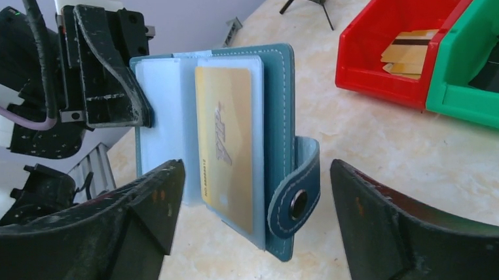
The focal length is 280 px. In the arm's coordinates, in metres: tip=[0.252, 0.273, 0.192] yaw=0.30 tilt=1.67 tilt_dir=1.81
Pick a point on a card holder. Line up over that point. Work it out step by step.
Card holder: at (293, 186)
Spot straight below the gripper: (255, 165)
Offset right in the image: about 0.021 m
Offset up in the image: about -0.023 m
Image right, in the arm's axes = (cos(yaw), sin(yaw)) = (cos(0.30), sin(0.30)) = (0.955, 0.296)
Image up, in the arm's axes = (-sin(yaw), cos(yaw)) = (-0.296, 0.955)
Move = offset right * image right + offset up * image up = 0.021 * (0.955, 0.296) + (-0.023) * (-0.296, 0.955) = (0.027, -0.016) m
Goal = tip + move = (0.252, 0.273) + (0.027, -0.016) = (0.279, 0.257) m
Length of the move = sqrt(0.027^2 + (-0.016)^2) = 0.031 m
Lined up already (within 0.02 m)? 0.031 >= 0.02, so no
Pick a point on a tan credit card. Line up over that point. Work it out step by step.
Tan credit card: at (223, 84)
Spot straight below the gripper: (255, 165)
Offset right in the image: about 0.001 m
Offset up in the image: about 0.028 m
Image right, in the arm's axes = (cos(yaw), sin(yaw)) = (cos(0.30), sin(0.30)) = (0.955, 0.296)
Image up, in the arm's axes = (-sin(yaw), cos(yaw)) = (-0.296, 0.955)
Move = offset right * image right + offset up * image up = 0.001 * (0.955, 0.296) + 0.028 * (-0.296, 0.955) = (-0.007, 0.027) m
Goal = tip + move = (0.252, 0.273) + (-0.007, 0.027) = (0.245, 0.300) m
Length of the move = sqrt((-0.007)^2 + 0.027^2) = 0.028 m
Lined up already (within 0.02 m)? 0.028 >= 0.02, so no
